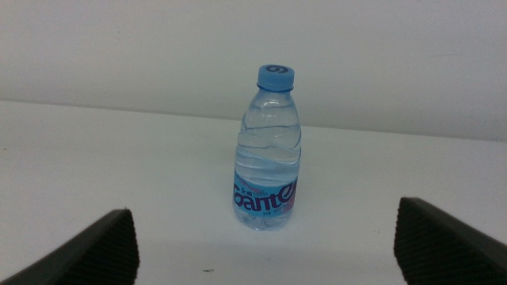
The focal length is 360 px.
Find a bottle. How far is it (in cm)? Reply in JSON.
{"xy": [268, 149], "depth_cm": 32.9}
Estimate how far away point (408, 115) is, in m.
0.64
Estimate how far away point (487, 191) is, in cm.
48.7
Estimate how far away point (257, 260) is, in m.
0.35
